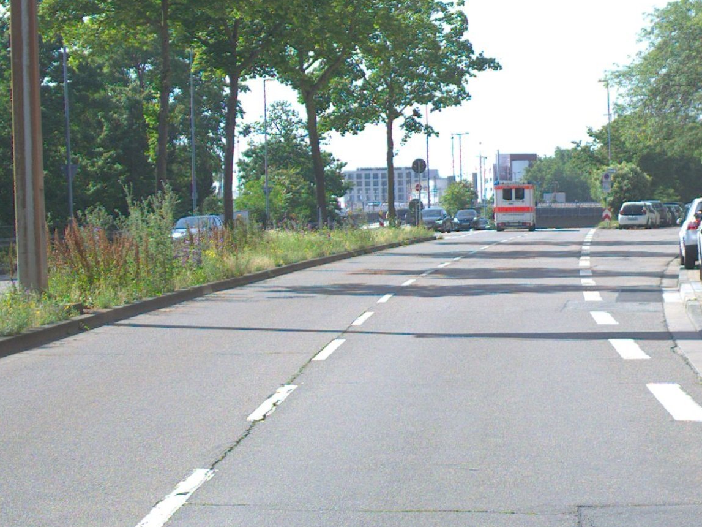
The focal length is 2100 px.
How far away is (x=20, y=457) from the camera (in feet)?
42.8

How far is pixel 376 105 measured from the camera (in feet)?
261

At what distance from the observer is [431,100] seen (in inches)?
3072

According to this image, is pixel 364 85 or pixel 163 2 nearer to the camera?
pixel 163 2

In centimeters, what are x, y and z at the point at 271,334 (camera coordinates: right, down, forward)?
(-94, 84, 2507)

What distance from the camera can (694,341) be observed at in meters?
23.6

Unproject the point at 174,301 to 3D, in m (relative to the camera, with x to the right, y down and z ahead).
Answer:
(-2.67, 0.57, 31.81)

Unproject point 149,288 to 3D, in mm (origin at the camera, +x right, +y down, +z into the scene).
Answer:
(-3019, 373, 31551)

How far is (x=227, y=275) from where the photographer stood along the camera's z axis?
38.4 m

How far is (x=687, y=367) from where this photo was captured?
19.9 meters

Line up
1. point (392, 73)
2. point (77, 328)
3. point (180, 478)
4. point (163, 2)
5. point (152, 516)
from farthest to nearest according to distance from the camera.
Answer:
point (392, 73) > point (163, 2) > point (77, 328) > point (180, 478) > point (152, 516)

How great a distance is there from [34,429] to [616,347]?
30.5 feet

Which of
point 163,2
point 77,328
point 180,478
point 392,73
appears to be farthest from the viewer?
point 392,73

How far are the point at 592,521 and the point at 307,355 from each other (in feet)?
38.0

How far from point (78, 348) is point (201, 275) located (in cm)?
1336

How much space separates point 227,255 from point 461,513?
28582mm

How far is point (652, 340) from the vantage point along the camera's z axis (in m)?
23.6

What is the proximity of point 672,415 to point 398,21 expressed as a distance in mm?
48707

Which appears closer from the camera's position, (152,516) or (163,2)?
(152,516)

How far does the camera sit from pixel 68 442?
45.1 ft

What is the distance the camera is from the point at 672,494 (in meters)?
11.1

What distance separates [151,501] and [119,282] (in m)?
19.6
